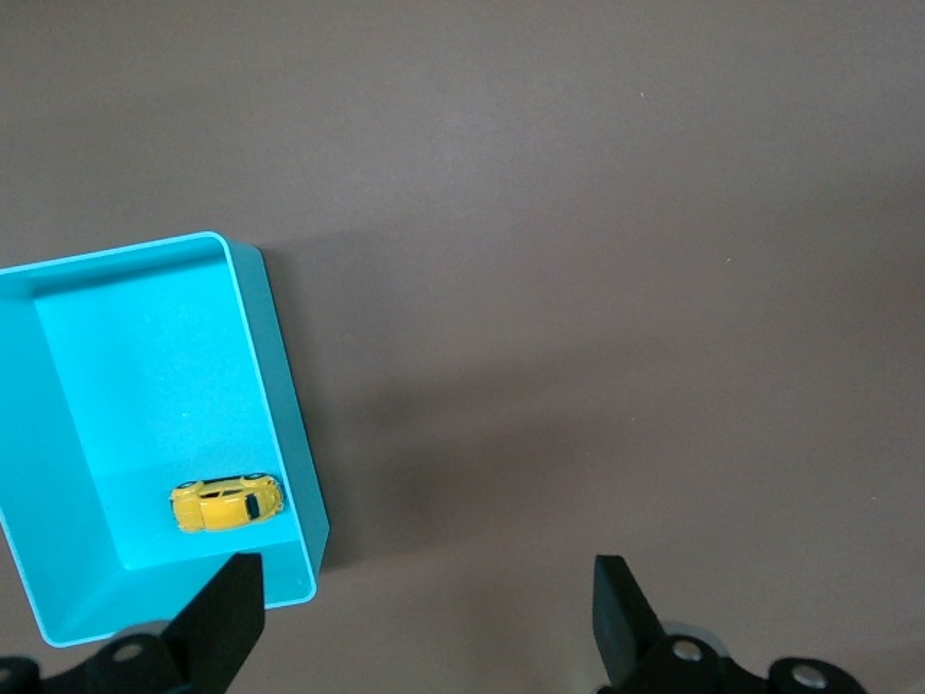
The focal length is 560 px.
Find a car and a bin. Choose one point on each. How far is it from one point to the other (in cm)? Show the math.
Car: at (226, 503), depth ≈ 53.1 cm
Bin: at (282, 420), depth ≈ 48.6 cm
Gap in the image plane ≈ 11.0 cm
Depth gap = 53.1 - 48.6 = 4.5 cm
Total distance = √(gap in the image plane² + depth gap²) = √(11.0² + 4.5²) = 11.9 cm
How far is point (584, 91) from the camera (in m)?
0.509
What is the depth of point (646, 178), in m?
0.523
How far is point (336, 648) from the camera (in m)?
0.602
